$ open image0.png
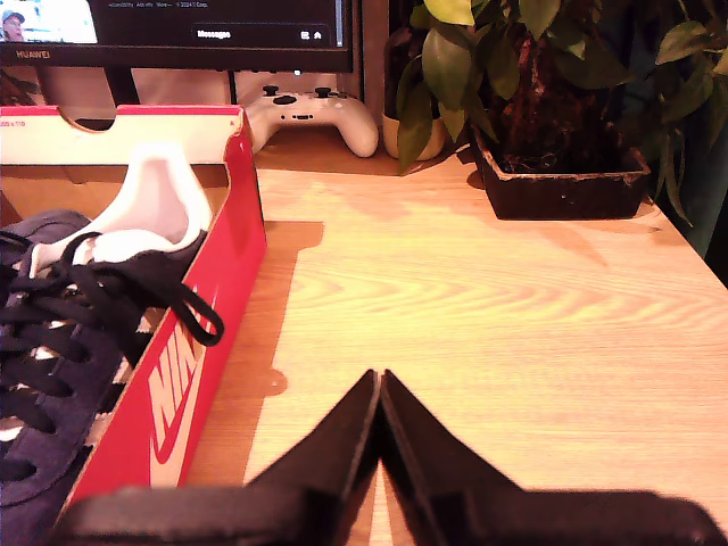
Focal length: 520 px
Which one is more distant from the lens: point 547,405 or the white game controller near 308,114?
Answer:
The white game controller near 308,114
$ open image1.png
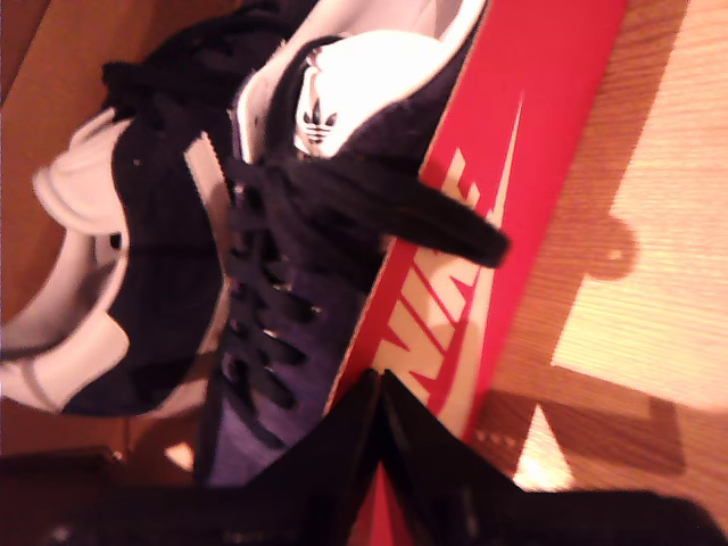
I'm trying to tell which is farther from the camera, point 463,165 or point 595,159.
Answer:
Point 595,159
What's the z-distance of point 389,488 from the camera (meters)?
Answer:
Around 0.110m
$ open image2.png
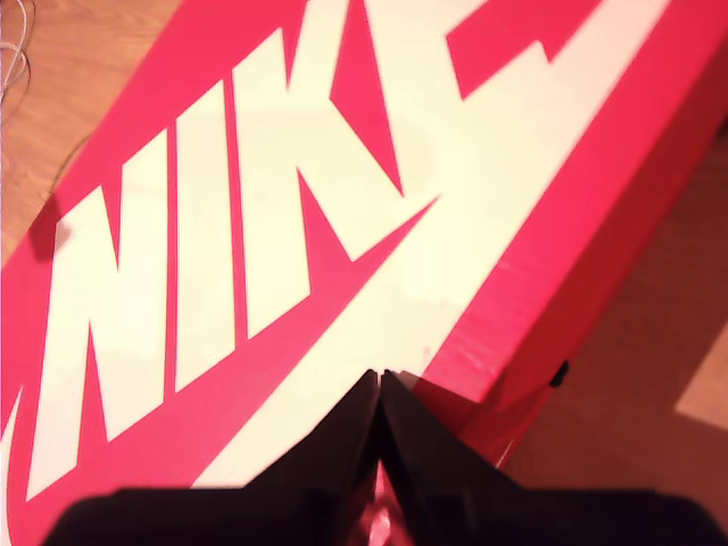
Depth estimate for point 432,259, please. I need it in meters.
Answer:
Around 0.137m
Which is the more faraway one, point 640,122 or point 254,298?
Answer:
Point 254,298
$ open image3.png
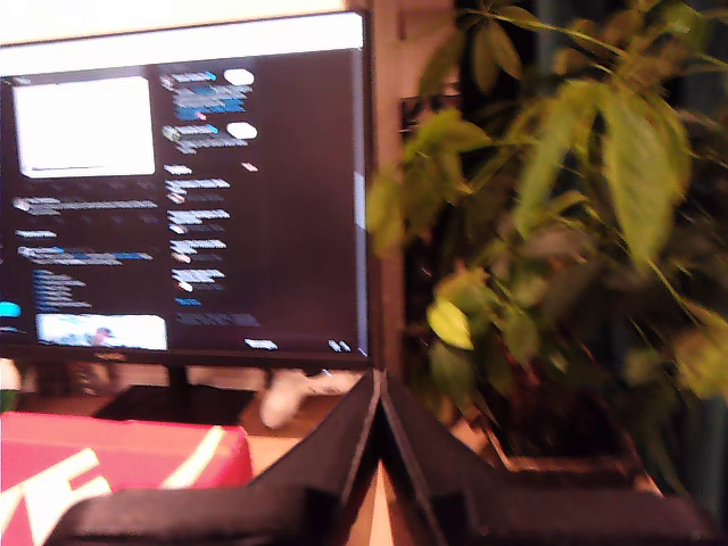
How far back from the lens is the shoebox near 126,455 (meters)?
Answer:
Around 0.378m
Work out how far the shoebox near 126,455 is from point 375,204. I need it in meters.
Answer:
Around 0.281m
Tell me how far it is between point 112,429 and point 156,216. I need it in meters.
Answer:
Around 0.208m
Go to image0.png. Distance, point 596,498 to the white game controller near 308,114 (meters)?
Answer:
Around 0.541m
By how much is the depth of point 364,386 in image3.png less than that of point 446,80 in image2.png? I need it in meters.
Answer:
0.037m
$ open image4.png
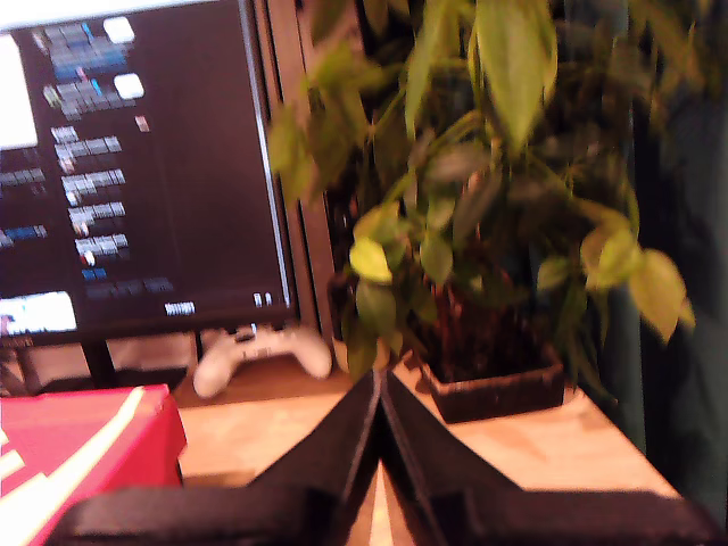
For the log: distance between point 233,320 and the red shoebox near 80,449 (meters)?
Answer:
Around 0.184m
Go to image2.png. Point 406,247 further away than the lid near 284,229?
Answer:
No
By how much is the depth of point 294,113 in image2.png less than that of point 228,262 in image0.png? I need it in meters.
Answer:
0.113m
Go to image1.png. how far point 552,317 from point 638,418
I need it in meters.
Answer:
Around 0.042m
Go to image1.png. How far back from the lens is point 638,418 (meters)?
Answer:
Around 0.163m
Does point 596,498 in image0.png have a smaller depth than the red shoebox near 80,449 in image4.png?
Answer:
Yes
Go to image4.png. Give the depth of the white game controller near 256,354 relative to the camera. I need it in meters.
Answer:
Around 0.620m
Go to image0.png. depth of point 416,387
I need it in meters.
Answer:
Around 0.292m
